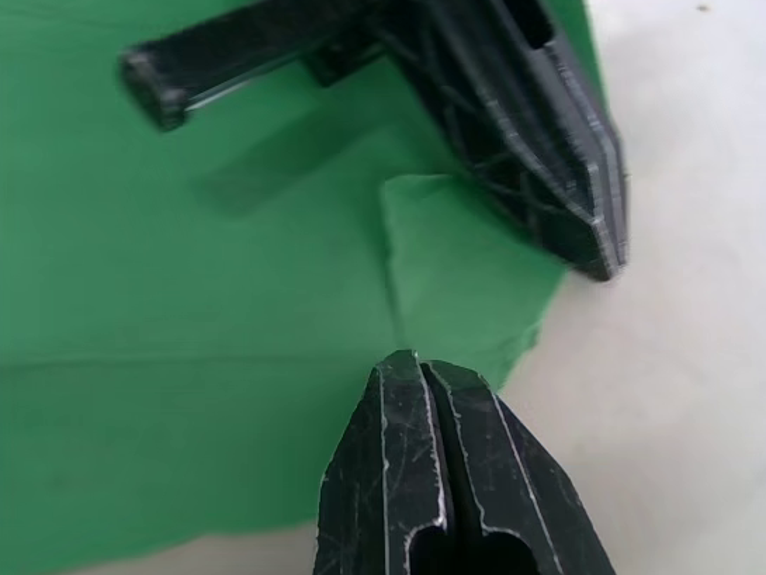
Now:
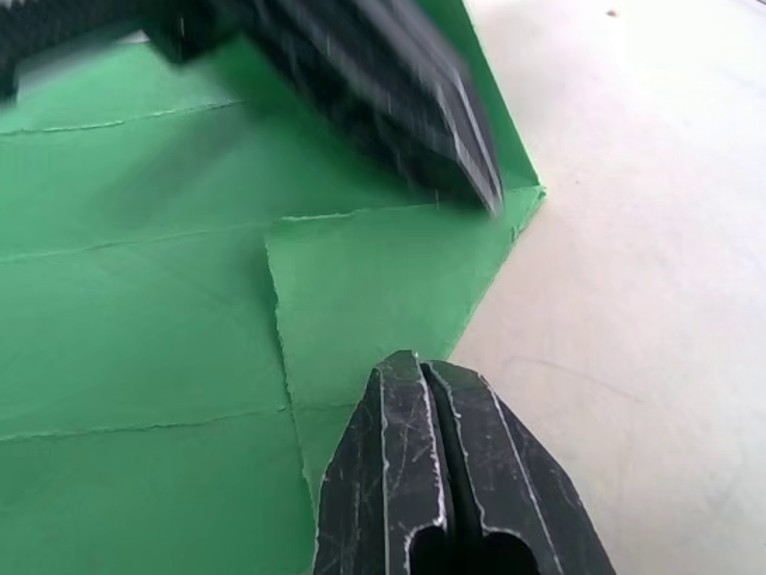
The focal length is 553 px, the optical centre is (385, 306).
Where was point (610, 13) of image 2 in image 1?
[701, 8]
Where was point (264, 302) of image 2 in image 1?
[373, 254]
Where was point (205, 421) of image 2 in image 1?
[319, 356]
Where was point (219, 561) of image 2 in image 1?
hidden
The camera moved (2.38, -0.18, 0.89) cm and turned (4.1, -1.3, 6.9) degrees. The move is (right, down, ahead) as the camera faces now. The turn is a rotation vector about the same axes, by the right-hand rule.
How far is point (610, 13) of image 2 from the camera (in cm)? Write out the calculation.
Match in image 1: (701, 8)
Lens distortion: small
Corrected for the turn = (701, 8) rotated by (-4.1, 1.3, -6.9) degrees = (671, 19)
Disparity in x = 671 - 610 = 61 px
Pixels from centre = 671 - 385 = 286 px
Depth = (focal length · move right - pixels from centre · move ahead) / disparity = (553 · 2.38 - 286 · 0.89) / 61 = (1316.14 - 254.54) / 61 = 1061.6 / 61 = 17.4 cm
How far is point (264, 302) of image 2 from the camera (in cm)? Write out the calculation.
Match in image 1: (373, 254)
Lens distortion: small
Corrected for the turn = (373, 254) rotated by (-4.1, 1.3, -6.9) degrees = (382, 295)
Disparity in x = 382 - 264 = 118 px
Pixels from centre = 382 - 385 = -3 px
Depth = (focal length · move right - pixels from centre · move ahead) / disparity = (553 · 2.38 - (-3) · 0.89) / 118 = (1316.14 - (-2.67)) / 118 = 1318.81 / 118 = 11.2 cm
